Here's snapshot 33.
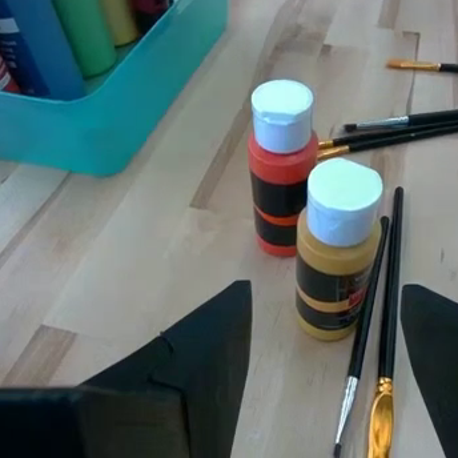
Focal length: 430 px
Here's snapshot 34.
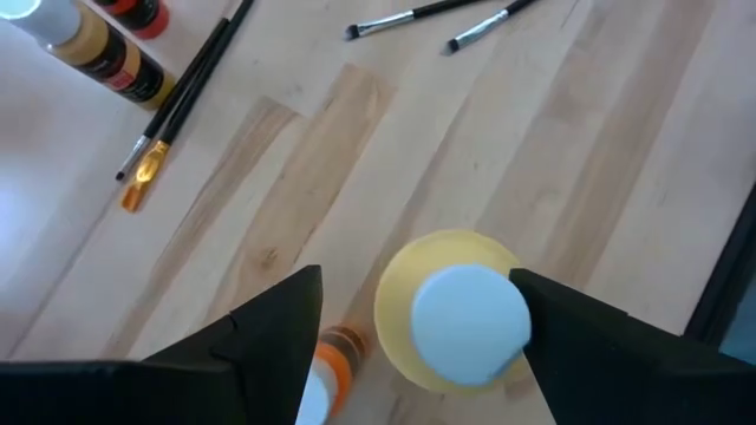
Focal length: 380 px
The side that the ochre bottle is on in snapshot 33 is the right.
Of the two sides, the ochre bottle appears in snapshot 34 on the left.
